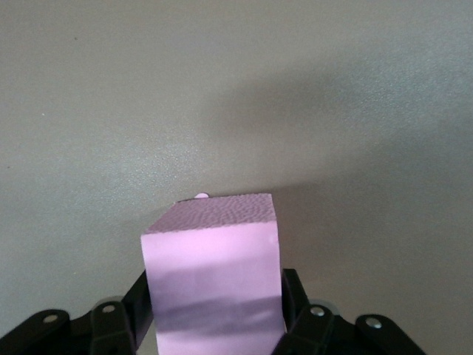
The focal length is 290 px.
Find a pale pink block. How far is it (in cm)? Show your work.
Pixel: (211, 251)
Edge pixels: (148, 283), (279, 272)
Apparent size = sqrt((279 - 148)^2 + (283 - 272)^2) = 131 px
Real size: about 5.8 cm
Depth = focal length * real size / apparent size = 290 * 5.8 / 131 = 12.8 cm
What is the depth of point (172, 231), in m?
0.124
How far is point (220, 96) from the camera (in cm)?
17.3
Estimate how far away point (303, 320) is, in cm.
10.5
